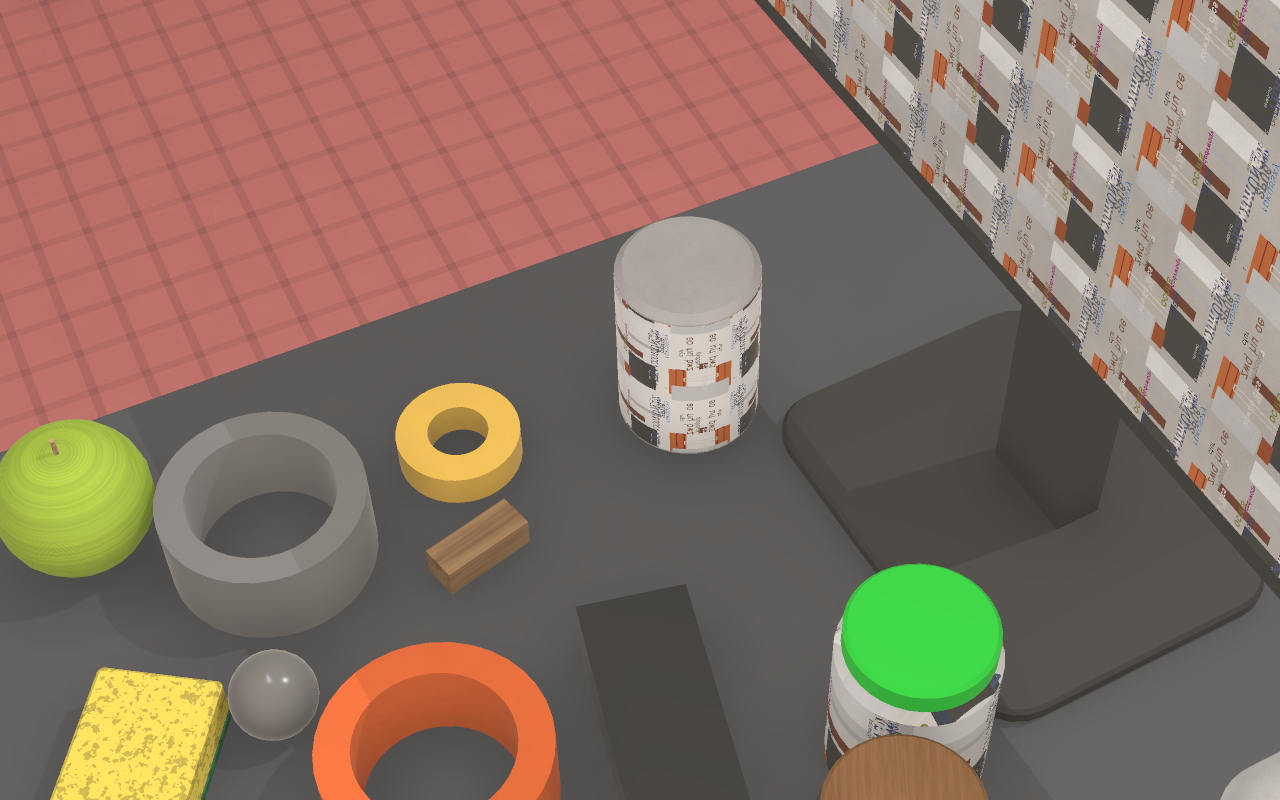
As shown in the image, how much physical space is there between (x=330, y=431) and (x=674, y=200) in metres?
1.073

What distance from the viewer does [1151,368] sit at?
900mm

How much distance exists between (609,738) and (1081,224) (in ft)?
1.032

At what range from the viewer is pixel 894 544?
3.479 feet

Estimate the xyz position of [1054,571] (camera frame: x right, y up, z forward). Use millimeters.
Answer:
(206, -85, 1048)

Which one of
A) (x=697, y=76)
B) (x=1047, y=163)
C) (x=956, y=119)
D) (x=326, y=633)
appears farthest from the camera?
(x=697, y=76)

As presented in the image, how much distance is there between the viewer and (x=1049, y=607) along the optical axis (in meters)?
1.035

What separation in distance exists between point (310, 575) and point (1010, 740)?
13.53 inches

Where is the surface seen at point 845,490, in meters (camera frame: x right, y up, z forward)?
(0.105, -0.046, 1.082)

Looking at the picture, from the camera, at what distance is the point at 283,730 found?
38.78 inches

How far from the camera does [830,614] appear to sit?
1.047 meters

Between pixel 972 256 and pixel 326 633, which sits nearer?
pixel 326 633

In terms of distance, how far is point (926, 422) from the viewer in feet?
3.640

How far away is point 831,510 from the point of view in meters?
1.082

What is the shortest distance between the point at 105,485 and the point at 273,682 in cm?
13.5

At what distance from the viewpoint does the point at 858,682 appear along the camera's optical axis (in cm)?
90.8

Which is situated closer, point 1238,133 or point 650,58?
point 1238,133
